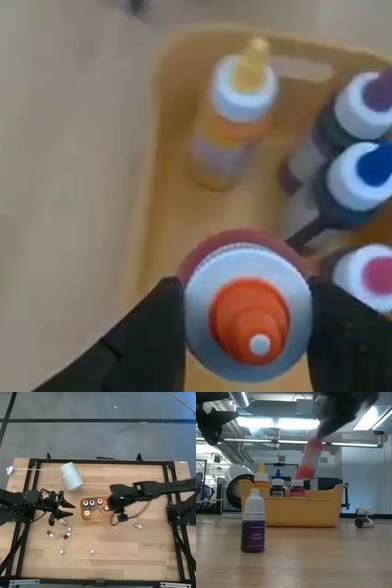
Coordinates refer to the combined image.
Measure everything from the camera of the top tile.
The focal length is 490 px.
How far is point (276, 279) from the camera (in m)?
0.10
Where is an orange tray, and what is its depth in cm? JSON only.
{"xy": [165, 94], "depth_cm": 27.2}
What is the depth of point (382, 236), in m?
0.26
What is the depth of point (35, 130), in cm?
30.8
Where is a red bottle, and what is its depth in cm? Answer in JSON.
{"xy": [241, 310], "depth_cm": 9.1}
